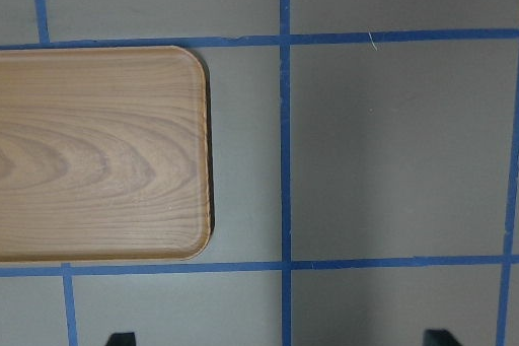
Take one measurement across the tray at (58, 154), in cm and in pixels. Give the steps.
Actual size ~ 22.3 cm
Edge pixels: (59, 50), (63, 260)
Size in pixels = sqrt((63 - 59)**2 + (260 - 50)**2) = 210 px
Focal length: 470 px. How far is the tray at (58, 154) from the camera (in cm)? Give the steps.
Distance = focal length * actual size / size in pixels = 470 * 22.3 / 210 = 49.9 cm
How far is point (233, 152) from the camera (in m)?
0.49
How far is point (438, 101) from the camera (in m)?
0.48
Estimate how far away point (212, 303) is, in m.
0.52
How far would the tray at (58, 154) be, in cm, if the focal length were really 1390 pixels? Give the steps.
Distance = focal length * actual size / size in pixels = 1390 * 22.3 / 210 = 147.6 cm
